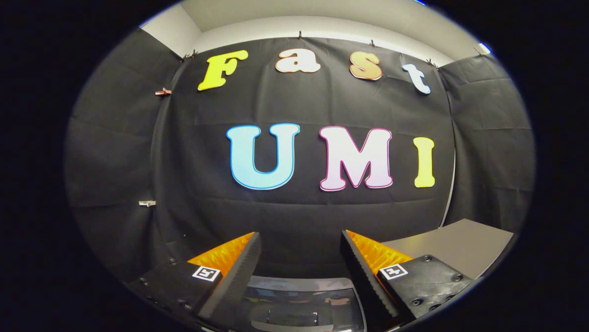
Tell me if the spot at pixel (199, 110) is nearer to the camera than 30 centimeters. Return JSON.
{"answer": false}
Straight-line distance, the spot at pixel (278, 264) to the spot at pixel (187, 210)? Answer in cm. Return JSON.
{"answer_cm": 56.9}
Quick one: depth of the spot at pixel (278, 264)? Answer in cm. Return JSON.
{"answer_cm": 68.2}
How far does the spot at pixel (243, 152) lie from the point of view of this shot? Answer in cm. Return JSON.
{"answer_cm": 69.5}
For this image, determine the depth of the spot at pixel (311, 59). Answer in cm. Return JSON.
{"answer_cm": 70.2}
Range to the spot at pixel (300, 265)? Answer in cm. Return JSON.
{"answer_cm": 67.9}
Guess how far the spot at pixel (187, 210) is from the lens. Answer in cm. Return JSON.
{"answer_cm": 69.4}
